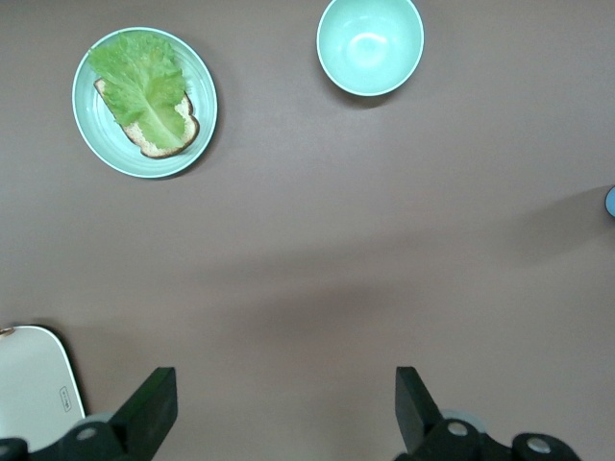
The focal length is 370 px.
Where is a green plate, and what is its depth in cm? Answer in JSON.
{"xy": [103, 134], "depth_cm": 52.8}
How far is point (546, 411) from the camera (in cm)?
60.6
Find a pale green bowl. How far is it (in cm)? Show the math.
Location: (370, 40)
Opposite edges: (317, 48), (422, 48)
Size in the image = 422 − 317 = 105 px
Real size ≈ 13.4 cm
Distance from the camera = focal length × real size ÷ size in the image = 370 × 13.4 ÷ 105 = 47.2 cm
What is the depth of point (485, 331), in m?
0.584
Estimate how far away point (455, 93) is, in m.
0.524
